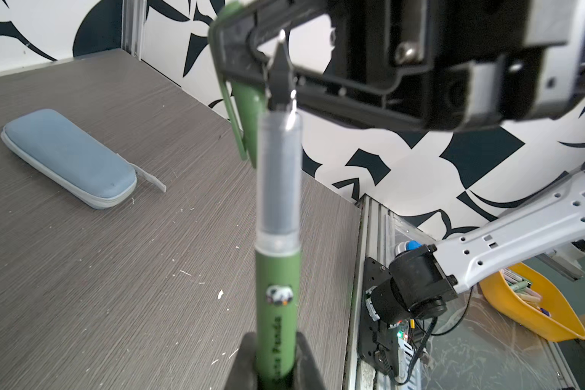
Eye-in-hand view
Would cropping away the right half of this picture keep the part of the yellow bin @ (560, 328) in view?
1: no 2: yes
1
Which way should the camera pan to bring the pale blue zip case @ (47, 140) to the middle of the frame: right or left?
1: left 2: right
1
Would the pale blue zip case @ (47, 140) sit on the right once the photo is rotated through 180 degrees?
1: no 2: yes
2
